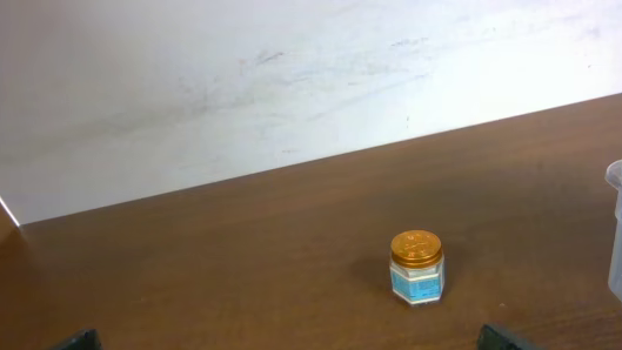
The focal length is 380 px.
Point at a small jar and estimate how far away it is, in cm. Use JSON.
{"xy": [417, 275], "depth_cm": 30.0}
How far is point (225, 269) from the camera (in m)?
0.43
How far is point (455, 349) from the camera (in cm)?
27.6
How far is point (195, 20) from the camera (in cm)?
52.4
